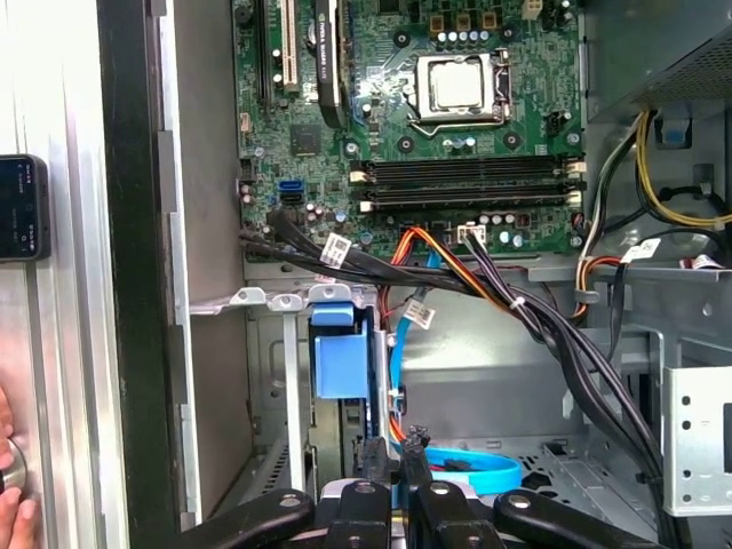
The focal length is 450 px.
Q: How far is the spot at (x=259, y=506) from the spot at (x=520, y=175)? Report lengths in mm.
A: 281 mm
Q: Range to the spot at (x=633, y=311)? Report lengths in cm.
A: 26 cm
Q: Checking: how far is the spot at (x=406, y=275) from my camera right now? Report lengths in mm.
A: 261 mm
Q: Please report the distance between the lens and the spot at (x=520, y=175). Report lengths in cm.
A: 32 cm
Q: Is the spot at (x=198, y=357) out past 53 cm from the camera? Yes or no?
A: no
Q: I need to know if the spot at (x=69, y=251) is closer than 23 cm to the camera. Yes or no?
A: no
